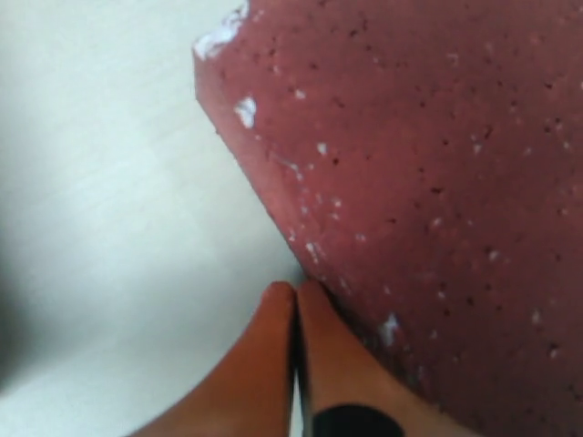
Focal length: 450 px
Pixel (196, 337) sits 0.131 m from the camera.
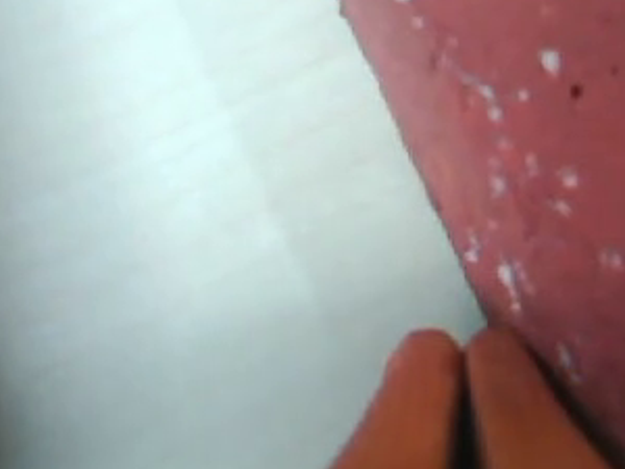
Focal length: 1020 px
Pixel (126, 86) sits 0.142 m from the camera.
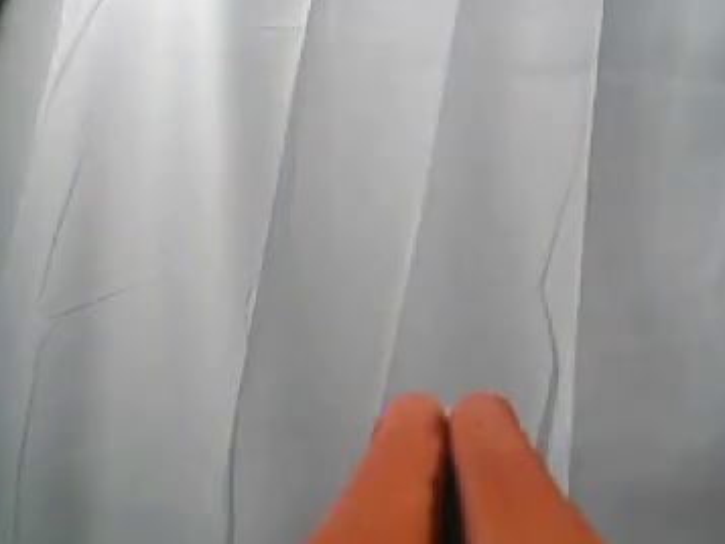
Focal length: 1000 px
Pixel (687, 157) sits 0.799 m from the camera.
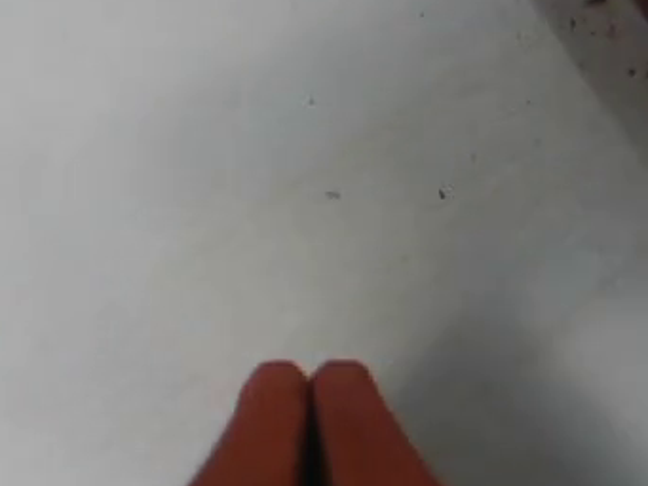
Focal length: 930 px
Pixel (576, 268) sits 0.192 m from the camera.
